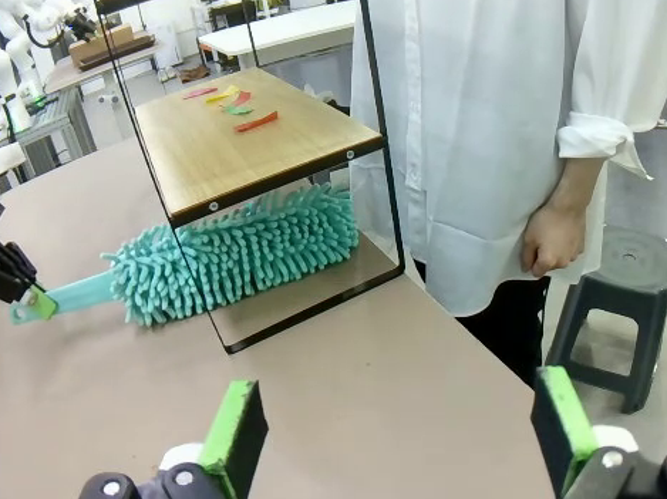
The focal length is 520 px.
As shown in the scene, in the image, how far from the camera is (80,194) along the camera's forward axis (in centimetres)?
90.4

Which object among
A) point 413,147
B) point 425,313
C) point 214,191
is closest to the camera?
point 214,191

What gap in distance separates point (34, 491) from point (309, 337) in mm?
312

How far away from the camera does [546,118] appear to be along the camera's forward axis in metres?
0.542

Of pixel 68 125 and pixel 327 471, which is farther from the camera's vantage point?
pixel 68 125

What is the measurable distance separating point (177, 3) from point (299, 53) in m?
4.118

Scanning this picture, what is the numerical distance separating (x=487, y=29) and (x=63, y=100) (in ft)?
7.755

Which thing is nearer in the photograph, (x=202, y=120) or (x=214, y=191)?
(x=214, y=191)

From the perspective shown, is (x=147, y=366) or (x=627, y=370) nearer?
(x=147, y=366)

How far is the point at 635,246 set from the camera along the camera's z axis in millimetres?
1160

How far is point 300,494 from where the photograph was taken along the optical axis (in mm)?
356

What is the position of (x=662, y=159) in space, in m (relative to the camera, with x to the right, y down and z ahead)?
(1.617, -0.442, 2.139)

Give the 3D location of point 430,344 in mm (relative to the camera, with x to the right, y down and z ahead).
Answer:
(88, 88, 458)

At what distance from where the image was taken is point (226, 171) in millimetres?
453

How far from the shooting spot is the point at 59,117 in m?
2.086

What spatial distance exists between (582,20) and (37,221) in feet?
3.035

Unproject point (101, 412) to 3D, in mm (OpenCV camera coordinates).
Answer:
(-231, 160, 453)

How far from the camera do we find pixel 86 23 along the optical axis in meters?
2.091

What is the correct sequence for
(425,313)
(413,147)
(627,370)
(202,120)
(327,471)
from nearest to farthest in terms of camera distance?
(327,471), (425,313), (202,120), (413,147), (627,370)

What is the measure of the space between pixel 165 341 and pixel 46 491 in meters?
0.207

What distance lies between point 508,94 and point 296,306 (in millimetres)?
330

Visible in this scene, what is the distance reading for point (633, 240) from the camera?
3.872 feet

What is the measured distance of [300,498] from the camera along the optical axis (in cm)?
35.3
